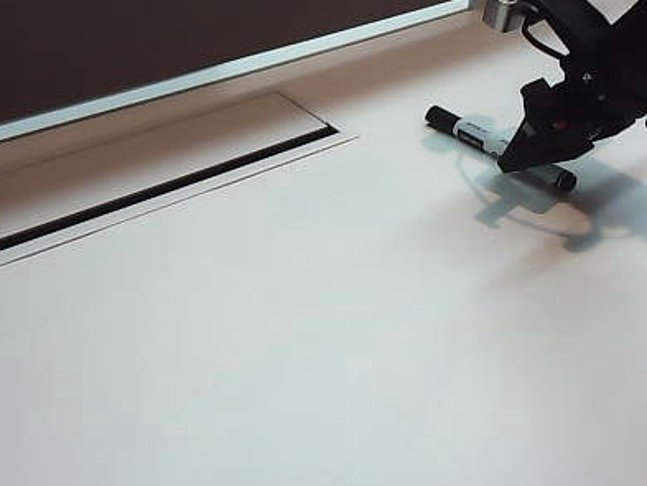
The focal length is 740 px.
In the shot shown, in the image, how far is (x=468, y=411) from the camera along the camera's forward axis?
391 millimetres

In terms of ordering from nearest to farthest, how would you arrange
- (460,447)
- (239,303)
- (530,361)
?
(460,447)
(530,361)
(239,303)

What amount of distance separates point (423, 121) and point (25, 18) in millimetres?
324

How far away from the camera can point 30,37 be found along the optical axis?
560mm

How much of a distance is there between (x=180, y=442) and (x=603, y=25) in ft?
1.247

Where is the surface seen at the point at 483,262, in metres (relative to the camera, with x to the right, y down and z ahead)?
(0.105, 0.013, 0.491)

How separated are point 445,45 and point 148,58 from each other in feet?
1.040

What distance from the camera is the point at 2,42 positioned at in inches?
21.62

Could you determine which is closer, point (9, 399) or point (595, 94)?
point (9, 399)

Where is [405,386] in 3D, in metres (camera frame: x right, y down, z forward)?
(0.045, 0.078, 0.404)

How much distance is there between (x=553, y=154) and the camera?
1.700ft

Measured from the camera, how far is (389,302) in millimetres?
458

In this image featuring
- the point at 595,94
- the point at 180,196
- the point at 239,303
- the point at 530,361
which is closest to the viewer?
the point at 530,361

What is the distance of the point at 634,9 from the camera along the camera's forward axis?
1.524ft

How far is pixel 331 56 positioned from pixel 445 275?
35.1 centimetres

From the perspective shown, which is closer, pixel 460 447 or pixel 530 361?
pixel 460 447

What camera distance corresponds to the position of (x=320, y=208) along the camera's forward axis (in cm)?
53.8

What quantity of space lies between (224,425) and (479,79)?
0.464m

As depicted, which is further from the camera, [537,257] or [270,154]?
[270,154]

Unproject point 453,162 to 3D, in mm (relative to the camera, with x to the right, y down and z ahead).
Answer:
(103, -64, 593)

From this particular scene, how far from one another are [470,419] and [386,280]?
11.7 cm

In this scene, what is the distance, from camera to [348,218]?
52.9cm

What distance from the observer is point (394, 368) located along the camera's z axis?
414 mm
